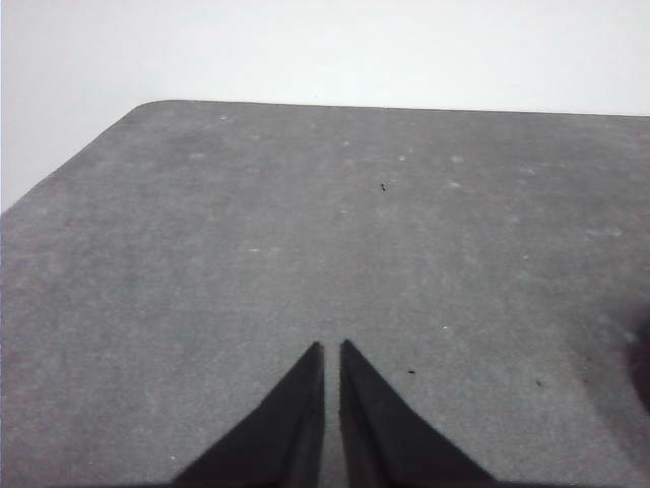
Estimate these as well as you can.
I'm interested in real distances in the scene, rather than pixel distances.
How far is the spot at (30,454) from the spot at (196,186)?
roughly 29.2 centimeters

Please report the distance between the lens and the spot at (304,320).
roughly 30.5 centimeters

Of the two, the spot at (561,430) and the spot at (56,165), which one is farther back?
the spot at (56,165)

What is the distance between the camera and the spot at (210,469)?
roughly 7.0 centimeters

i need the depth for the spot at (30,454)
roughly 22.1 centimeters

Depth estimate for the spot at (526,314), please.
roughly 31.6 centimeters

Judge whether the spot at (196,186) lies more than 30 centimeters away from the camera. Write 1 for yes and 0 for no.
1

